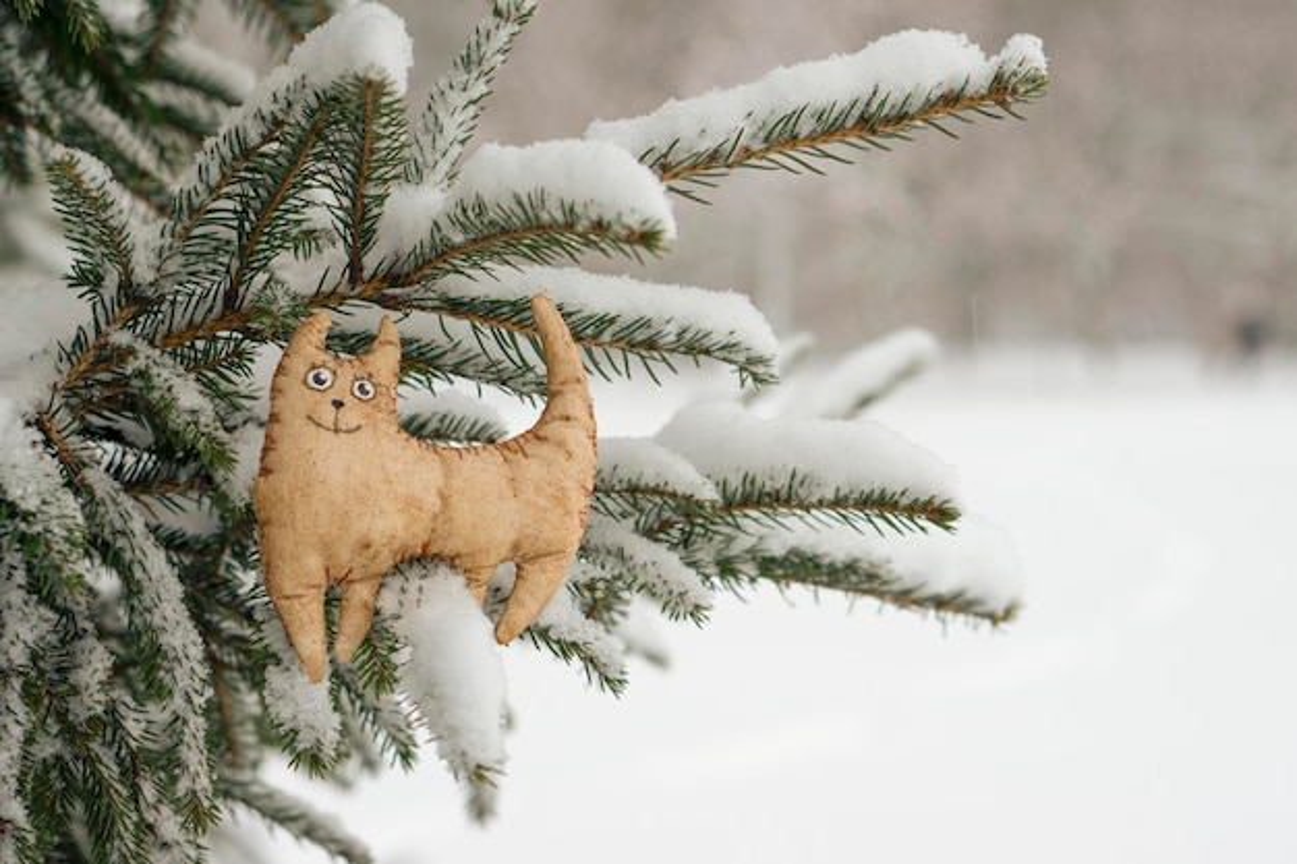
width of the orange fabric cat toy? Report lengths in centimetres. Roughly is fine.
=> ~13 cm
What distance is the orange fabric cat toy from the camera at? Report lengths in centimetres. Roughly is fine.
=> ~57 cm
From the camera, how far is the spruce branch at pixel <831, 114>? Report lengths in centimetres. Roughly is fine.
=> ~58 cm
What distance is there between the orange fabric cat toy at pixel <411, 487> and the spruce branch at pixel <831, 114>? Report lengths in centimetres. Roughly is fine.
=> ~21 cm
